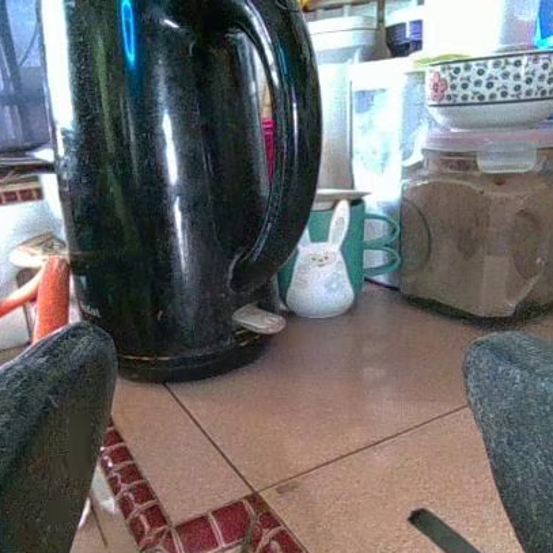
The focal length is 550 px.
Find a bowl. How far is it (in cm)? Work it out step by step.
Pixel: (512, 88)
Edge pixels: (499, 55), (503, 127)
Apparent size = sqrt((503 - 499)**2 + (127 - 55)**2) = 72 px
Actual size ~ 4.8 cm
Distance from the camera = focal length * actual size / apparent size = 550 * 4.8 / 72 = 36.7 cm
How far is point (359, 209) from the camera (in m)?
0.452
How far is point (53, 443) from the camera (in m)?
0.070
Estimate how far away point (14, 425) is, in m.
0.064
